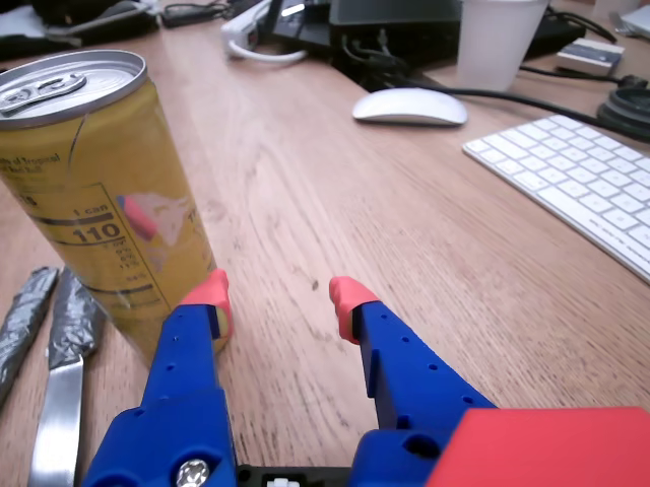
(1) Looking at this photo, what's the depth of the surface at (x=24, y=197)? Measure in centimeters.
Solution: 12.4 centimeters.
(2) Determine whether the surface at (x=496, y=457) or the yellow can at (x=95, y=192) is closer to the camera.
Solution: The surface at (x=496, y=457).
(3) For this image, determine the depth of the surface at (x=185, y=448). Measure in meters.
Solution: 0.066 meters.
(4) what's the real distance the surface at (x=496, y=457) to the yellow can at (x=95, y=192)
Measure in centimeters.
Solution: 13.6 centimeters.
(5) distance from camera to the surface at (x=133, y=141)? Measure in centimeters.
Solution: 12.4 centimeters.
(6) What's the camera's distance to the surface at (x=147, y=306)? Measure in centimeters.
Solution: 16.6 centimeters.
